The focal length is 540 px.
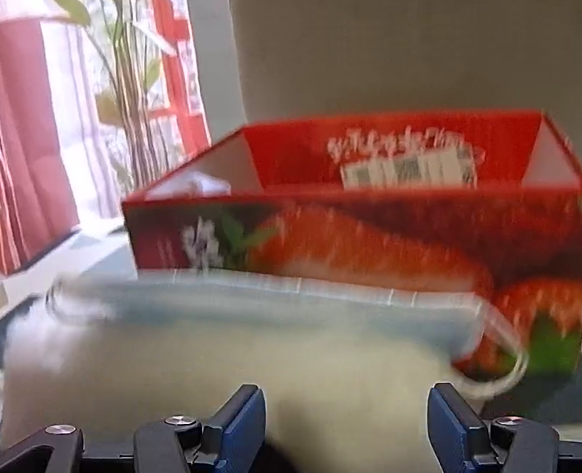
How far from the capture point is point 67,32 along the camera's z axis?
738 millimetres

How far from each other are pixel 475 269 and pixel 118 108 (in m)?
0.719

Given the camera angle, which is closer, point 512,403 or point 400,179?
point 512,403

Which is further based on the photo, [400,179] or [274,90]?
[274,90]

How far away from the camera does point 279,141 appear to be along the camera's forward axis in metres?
0.562

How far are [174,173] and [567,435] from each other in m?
0.349

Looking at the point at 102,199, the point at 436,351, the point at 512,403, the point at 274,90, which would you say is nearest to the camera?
the point at 436,351

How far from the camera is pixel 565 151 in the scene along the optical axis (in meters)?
0.356

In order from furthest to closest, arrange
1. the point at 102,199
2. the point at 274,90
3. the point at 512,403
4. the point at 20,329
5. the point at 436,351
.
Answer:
the point at 102,199 → the point at 274,90 → the point at 512,403 → the point at 20,329 → the point at 436,351

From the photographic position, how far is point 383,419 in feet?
0.632

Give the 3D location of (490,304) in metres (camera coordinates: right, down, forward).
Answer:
(0.122, 0.041, 0.317)

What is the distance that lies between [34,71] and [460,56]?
22.12 inches

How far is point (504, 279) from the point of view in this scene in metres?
0.307

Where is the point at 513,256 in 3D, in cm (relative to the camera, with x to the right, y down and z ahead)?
(12.9, 1.1, 30.0)

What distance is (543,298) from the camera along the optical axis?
0.303m

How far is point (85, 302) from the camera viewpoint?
22.2cm

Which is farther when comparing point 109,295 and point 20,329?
point 20,329

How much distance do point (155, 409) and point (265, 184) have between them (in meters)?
0.395

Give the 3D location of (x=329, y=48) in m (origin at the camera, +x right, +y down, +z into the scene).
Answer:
(0.037, -0.196, 0.548)

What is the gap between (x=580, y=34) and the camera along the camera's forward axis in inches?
18.61

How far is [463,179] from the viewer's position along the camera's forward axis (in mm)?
513

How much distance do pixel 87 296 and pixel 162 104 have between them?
809 mm

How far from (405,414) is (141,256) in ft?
0.823
